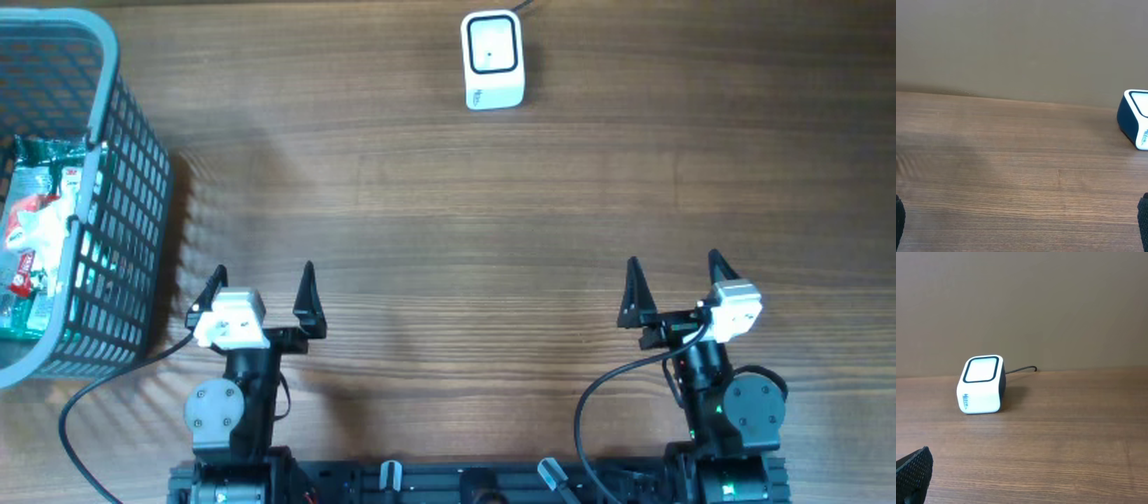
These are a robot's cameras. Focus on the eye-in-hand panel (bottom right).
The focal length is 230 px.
Give the lateral move that would center the gripper on the scanner near (982, 383). Measure in mm. -> left 123
If the gripper moves 180 millimeters in the direction it points, is it still short of the scanner near (982, 383), or not? -> yes
